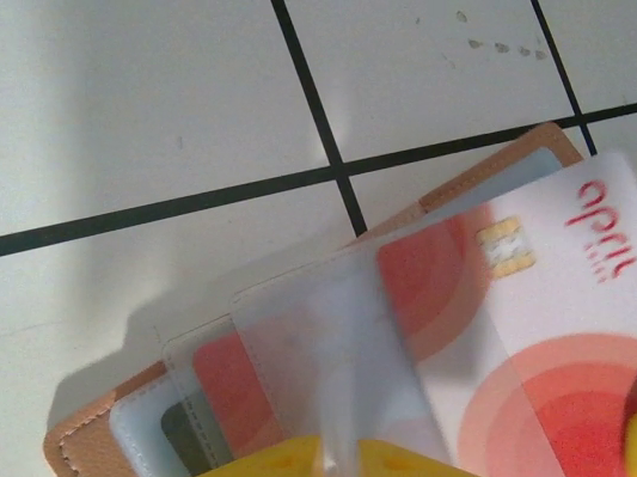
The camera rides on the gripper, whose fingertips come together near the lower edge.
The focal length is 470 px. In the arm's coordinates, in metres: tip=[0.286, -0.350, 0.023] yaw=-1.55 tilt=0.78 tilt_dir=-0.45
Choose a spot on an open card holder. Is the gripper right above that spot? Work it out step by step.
Open card holder: pixel (81, 448)
Going straight down, the gripper lands at: (329, 459)
Gap right in the image ≈ -0.047 m
Gap up in the image ≈ 0.003 m
Image right, in the arm's axes = (cos(yaw), sin(yaw)) = (cos(-1.55), sin(-1.55)) = (0.021, -1.000)
Image up, in the arm's axes = (-sin(yaw), cos(yaw)) = (1.000, 0.021)
Move = gap right × image right + gap up × image up = -0.047 × (0.021, -1.000) + 0.003 × (1.000, 0.021) = (0.002, 0.047) m
New position = tip + move = (0.286, -0.350) + (0.002, 0.047) = (0.288, -0.303) m
Length of the move = √(0.002² + 0.047²) = 0.047 m
Lined up (within 0.02 m)? 0.047 ≥ 0.02, so no
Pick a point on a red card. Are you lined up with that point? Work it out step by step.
Red card: pixel (231, 383)
Going straight down, the gripper lands at: (329, 459)
Gap right in the image ≈ -0.022 m
Gap up in the image ≈ 0.015 m
Image right, in the arm's axes = (cos(yaw), sin(yaw)) = (cos(-1.55), sin(-1.55)) = (0.021, -1.000)
Image up, in the arm's axes = (-sin(yaw), cos(yaw)) = (1.000, 0.021)
Move = gap right × image right + gap up × image up = -0.022 × (0.021, -1.000) + 0.015 × (1.000, 0.021) = (0.015, 0.022) m
New position = tip + move = (0.286, -0.350) + (0.015, 0.022) = (0.301, -0.328) m
Length of the move = √(0.015² + 0.022²) = 0.027 m
Lined up (within 0.02 m)? 0.027 ≥ 0.02, so no
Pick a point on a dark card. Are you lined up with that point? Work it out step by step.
Dark card: pixel (183, 436)
Going straight down, the gripper lands at: (329, 459)
Gap right in the image ≈ -0.029 m
Gap up in the image ≈ 0.006 m
Image right, in the arm's axes = (cos(yaw), sin(yaw)) = (cos(-1.55), sin(-1.55)) = (0.021, -1.000)
Image up, in the arm's axes = (-sin(yaw), cos(yaw)) = (1.000, 0.021)
Move = gap right × image right + gap up × image up = -0.029 × (0.021, -1.000) + 0.006 × (1.000, 0.021) = (0.005, 0.029) m
New position = tip + move = (0.286, -0.350) + (0.005, 0.029) = (0.291, -0.321) m
Length of the move = √(0.005² + 0.029²) = 0.029 m
Lined up (within 0.02 m)? 0.029 ≥ 0.02, so no
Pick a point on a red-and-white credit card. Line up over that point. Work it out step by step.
Red-and-white credit card: pixel (547, 359)
Going straight down, the gripper lands at: (329, 459)
Gap right in the image ≈ 0.039 m
Gap up in the image ≈ 0.020 m
Image right, in the arm's axes = (cos(yaw), sin(yaw)) = (cos(-1.55), sin(-1.55)) = (0.021, -1.000)
Image up, in the arm's axes = (-sin(yaw), cos(yaw)) = (1.000, 0.021)
Move = gap right × image right + gap up × image up = 0.039 × (0.021, -1.000) + 0.020 × (1.000, 0.021) = (0.021, -0.039) m
New position = tip + move = (0.286, -0.350) + (0.021, -0.039) = (0.307, -0.389) m
Length of the move = √(0.021² + (-0.039)²) = 0.044 m
Lined up to begin with (within 0.02 m)? 0.044 ≥ 0.02, so no
